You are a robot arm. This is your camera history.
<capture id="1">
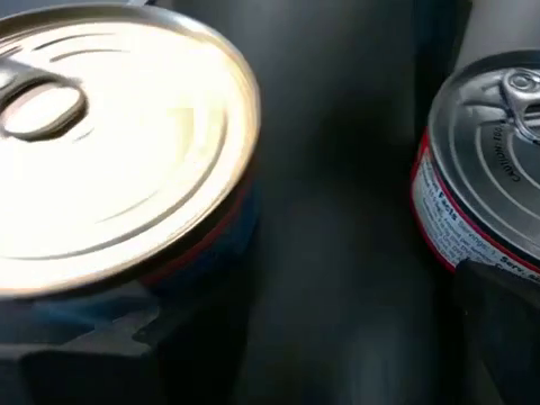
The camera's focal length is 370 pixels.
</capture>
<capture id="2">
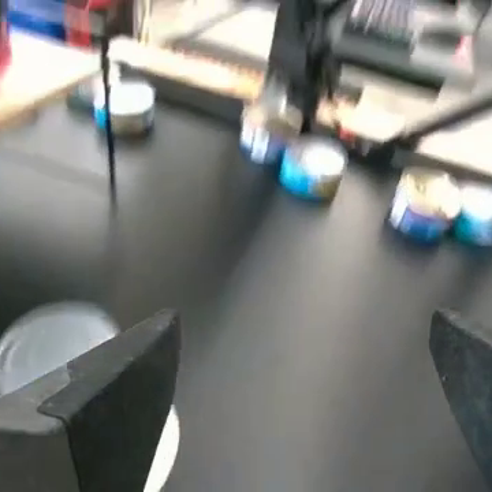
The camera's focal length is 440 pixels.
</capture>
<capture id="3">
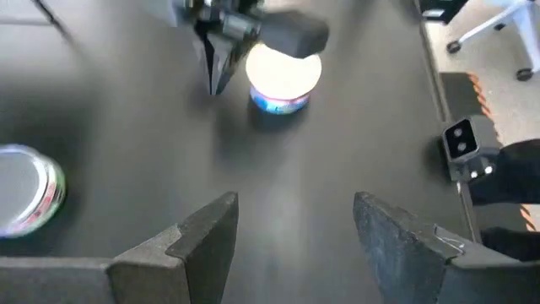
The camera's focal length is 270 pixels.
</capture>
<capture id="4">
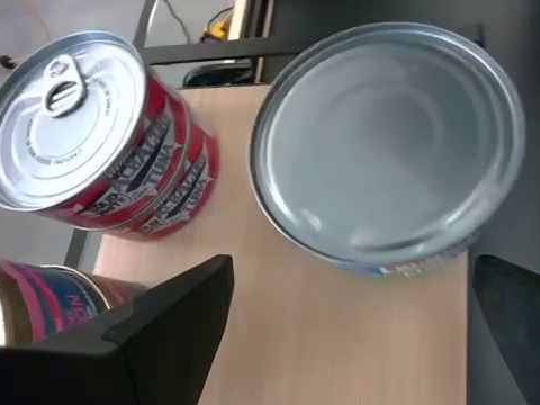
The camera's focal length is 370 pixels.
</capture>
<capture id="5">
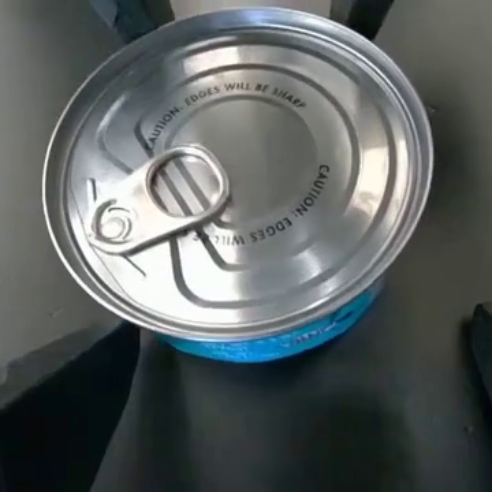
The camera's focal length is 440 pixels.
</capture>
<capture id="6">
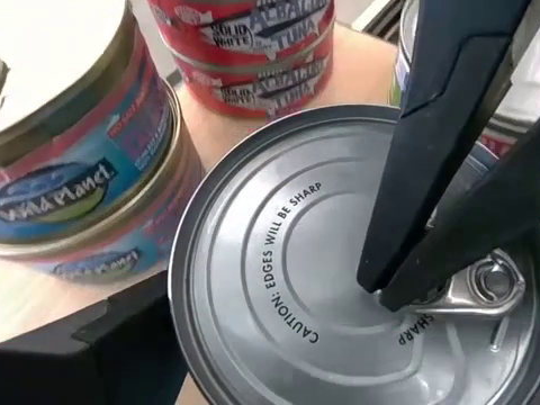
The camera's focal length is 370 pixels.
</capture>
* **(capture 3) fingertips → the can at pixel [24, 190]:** 29.1 cm
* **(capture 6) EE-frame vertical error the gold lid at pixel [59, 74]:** Up by 5.6 cm
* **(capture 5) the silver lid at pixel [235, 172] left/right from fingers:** Left by 1.7 cm
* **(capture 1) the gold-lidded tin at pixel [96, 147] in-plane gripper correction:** Left by 6.1 cm, up by 4.0 cm
